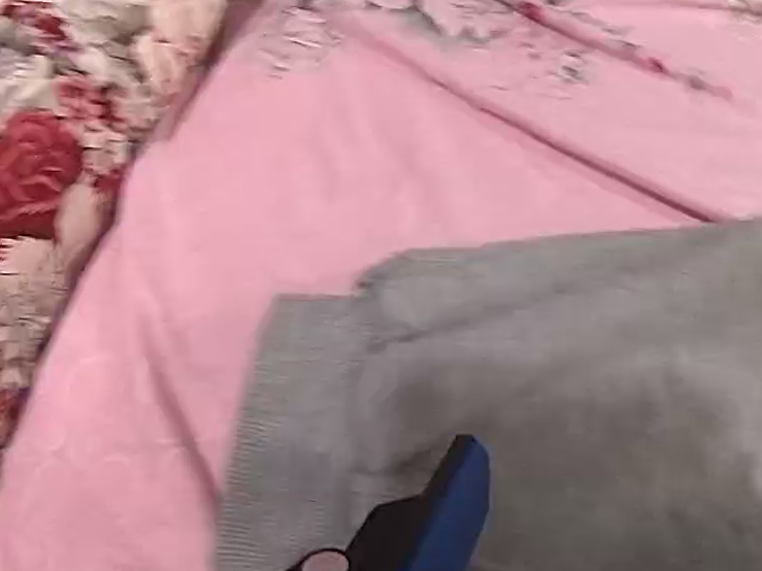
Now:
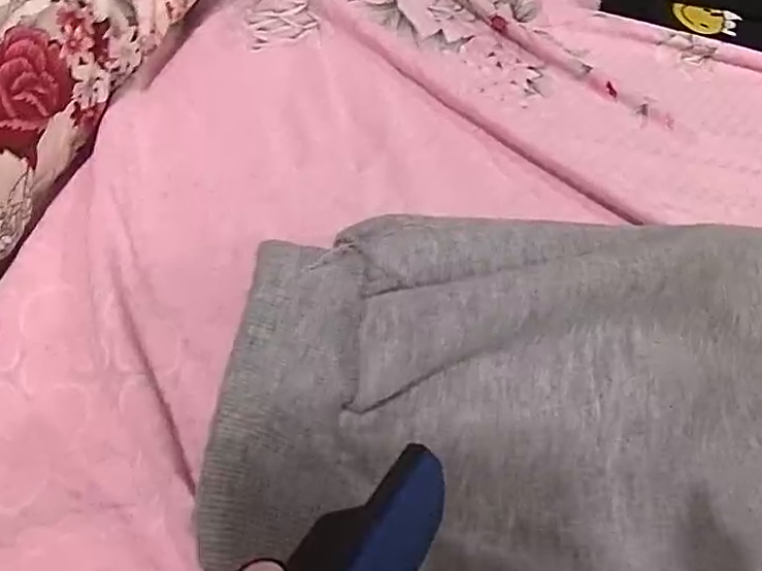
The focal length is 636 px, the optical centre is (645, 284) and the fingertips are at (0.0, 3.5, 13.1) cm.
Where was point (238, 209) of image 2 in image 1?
[267, 255]
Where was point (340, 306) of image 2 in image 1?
[350, 365]
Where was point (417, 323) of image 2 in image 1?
[430, 376]
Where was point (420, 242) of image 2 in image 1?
[437, 282]
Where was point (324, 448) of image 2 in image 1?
[343, 513]
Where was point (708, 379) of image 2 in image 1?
out of view
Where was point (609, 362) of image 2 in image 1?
[650, 393]
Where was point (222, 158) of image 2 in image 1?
[248, 202]
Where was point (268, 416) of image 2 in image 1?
[286, 487]
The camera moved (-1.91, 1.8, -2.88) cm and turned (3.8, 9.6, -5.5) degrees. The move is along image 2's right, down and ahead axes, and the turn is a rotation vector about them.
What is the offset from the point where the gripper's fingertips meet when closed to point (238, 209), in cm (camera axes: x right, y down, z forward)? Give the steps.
Same point in image 1: (267, 255)
Lens distortion: too large to triangulate
Estimated depth ≈ 23.8 cm
Right of the camera ≈ -18.0 cm
Down from the camera ≈ -3.3 cm
Offset = (right, down, depth) − fingertips = (-18.0, -3.3, 23.8) − (0.0, 3.5, 13.1) = (-18.0, -6.8, 10.7) cm
Between the fingers? no
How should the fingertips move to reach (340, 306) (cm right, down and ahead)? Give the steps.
Same point in image 1: (350, 365)
Lens distortion: significant, but it mostly cancels in the depth
With the camera's turn undone = (350, 365) rotated by (-3.8, -9.6, 5.5) degrees = (195, 381)
Disparity in x = 195 − 340 = -145 px
Pixels from centre = 195 − 645 = -450 px
Depth = (focal length × move right − pixels from centre × move ahead) / disparity = (636 × (-1.91) − (-450) × (-2.88)) / (-145) = (-1214.76 − 1296) / (-145) = -2510.76 / (-145) = 17.3 cm
Right of the camera ≈ -9.0 cm
Down from the camera ≈ 0.7 cm
Offset = (right, down, depth) − fingertips = (-9.0, 0.7, 17.3) − (0.0, 3.5, 13.1) = (-9.0, -2.8, 4.2) cm
Between the fingers? no
